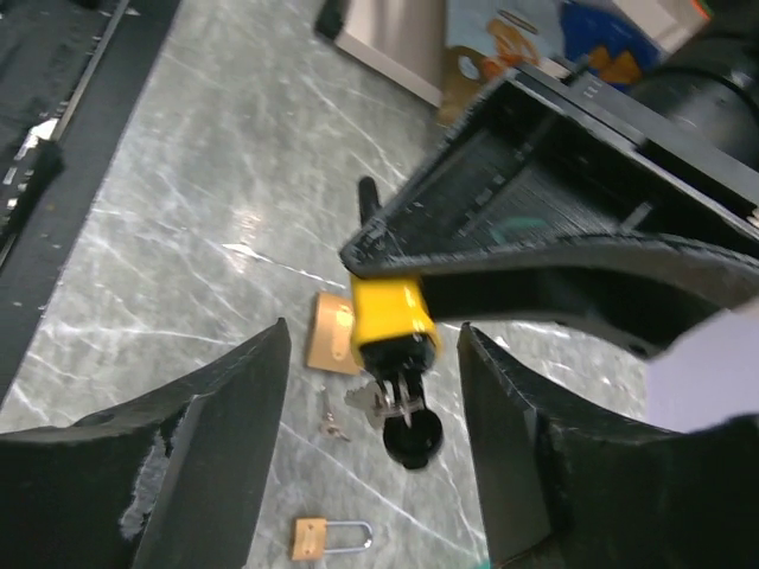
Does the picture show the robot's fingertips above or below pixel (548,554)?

above

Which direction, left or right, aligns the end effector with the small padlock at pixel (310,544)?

left

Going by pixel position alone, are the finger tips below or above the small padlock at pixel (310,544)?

above

